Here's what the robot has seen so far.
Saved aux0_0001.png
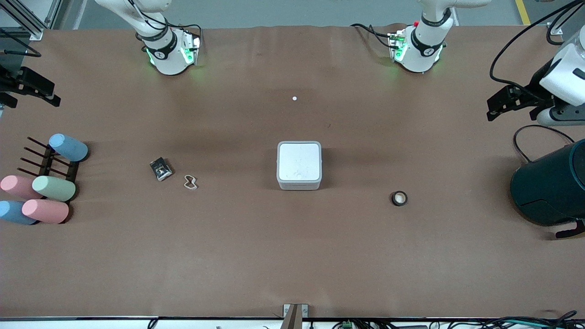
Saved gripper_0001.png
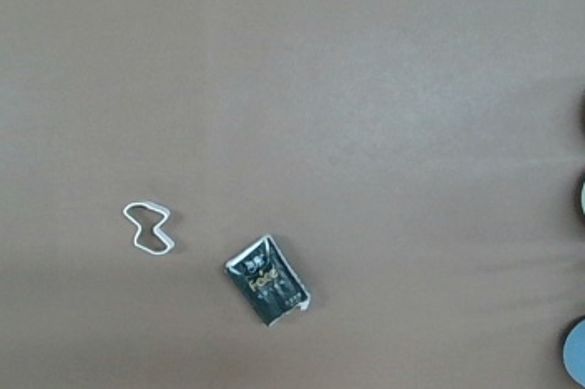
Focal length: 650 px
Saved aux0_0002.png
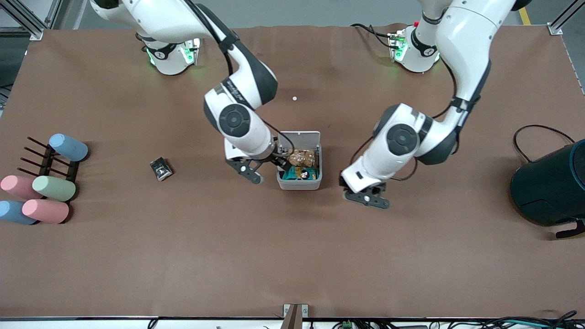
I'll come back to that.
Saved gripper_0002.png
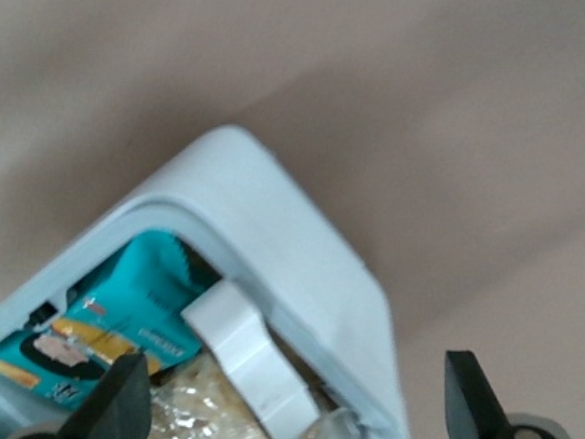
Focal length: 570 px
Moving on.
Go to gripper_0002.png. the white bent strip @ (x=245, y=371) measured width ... 2 cm
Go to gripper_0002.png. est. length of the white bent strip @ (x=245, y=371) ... 6 cm
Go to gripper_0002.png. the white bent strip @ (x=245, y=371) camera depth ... 18 cm
